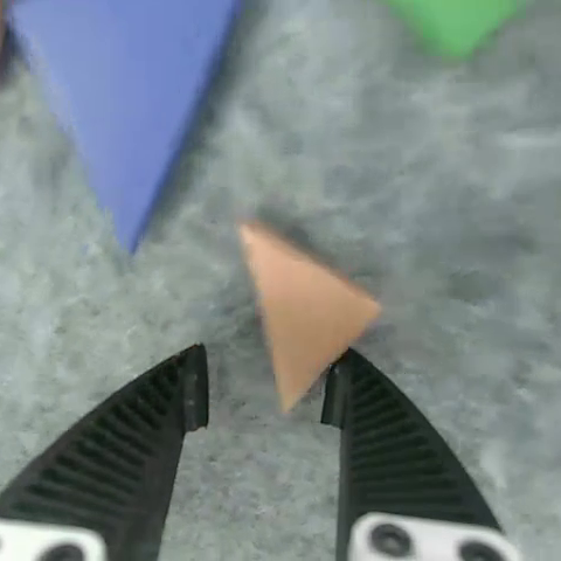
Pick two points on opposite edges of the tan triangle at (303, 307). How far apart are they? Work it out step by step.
True size ≈ 2.3 cm
Edges: (263, 317), (366, 293)
Size in the image = √((366 − 263)² + (317 − 293)²) = 106 px
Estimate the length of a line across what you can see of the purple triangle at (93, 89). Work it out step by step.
True size ≈ 3.1 cm
Edges: (32, 65), (188, 127)
Size in the image = √((188 − 32)² + (127 − 65)²) = 168 px
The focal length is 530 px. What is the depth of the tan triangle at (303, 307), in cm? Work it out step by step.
Distance = focal length × true size ÷ size in the image = 530 × 2.3 ÷ 106 = 11.5 cm
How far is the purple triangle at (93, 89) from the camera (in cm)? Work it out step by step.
Distance = focal length × true size ÷ size in the image = 530 × 3.1 ÷ 168 = 9.8 cm
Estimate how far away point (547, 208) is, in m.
0.113
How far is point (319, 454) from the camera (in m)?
0.140
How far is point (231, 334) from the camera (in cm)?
12.5
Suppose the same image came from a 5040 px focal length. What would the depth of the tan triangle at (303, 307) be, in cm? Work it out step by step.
Distance = focal length × true size ÷ size in the image = 5040 × 2.3 ÷ 106 = 109.4 cm
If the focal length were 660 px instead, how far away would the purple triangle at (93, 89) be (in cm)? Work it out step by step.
Distance = focal length × true size ÷ size in the image = 660 × 3.1 ÷ 168 = 12.2 cm
